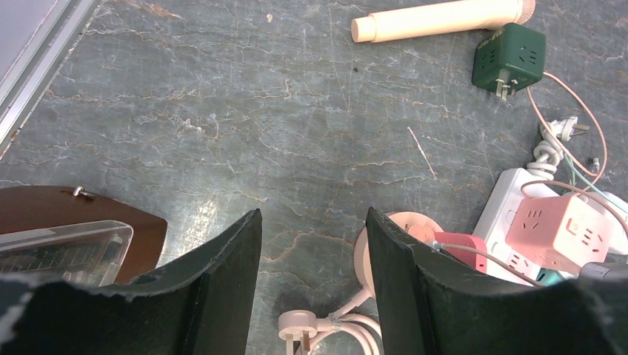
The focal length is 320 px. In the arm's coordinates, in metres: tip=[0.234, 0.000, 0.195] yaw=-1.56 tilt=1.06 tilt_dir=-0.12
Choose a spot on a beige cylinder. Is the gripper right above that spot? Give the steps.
Beige cylinder: pixel (463, 15)
Where the gripper would land: (276, 225)
Offset right in the picture ≈ 0.211 m
Offset up in the picture ≈ 0.245 m
Picture right, in the arm's axes = (cos(yaw), sin(yaw)) = (cos(-1.56), sin(-1.56)) = (0.011, -1.000)
Picture up, in the arm's axes = (-sin(yaw), cos(yaw)) = (1.000, 0.011)
Move = offset right × picture right + offset up × picture up = 0.211 × (0.011, -1.000) + 0.245 × (1.000, 0.011) = (0.247, -0.208) m
Goal = tip + move = (0.234, 0.000) + (0.247, -0.208) = (0.481, -0.208) m
Distance to move = √(0.247² + (-0.208)²) = 0.323 m
Lined up (within 0.02 m)? 0.323 ≥ 0.02, so no
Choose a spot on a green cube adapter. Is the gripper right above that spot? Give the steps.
Green cube adapter: pixel (509, 63)
Where the gripper would land: (276, 225)
Offset right in the picture ≈ 0.247 m
Offset up in the picture ≈ 0.176 m
Picture right, in the arm's axes = (cos(yaw), sin(yaw)) = (cos(-1.56), sin(-1.56)) = (0.011, -1.000)
Picture up, in the arm's axes = (-sin(yaw), cos(yaw)) = (1.000, 0.011)
Move = offset right × picture right + offset up × picture up = 0.247 × (0.011, -1.000) + 0.176 × (1.000, 0.011) = (0.179, -0.245) m
Goal = tip + move = (0.234, 0.000) + (0.179, -0.245) = (0.413, -0.245) m
Distance to move = √(0.179² + (-0.245)²) = 0.303 m
Lined up (within 0.02 m)? 0.303 ≥ 0.02, so no
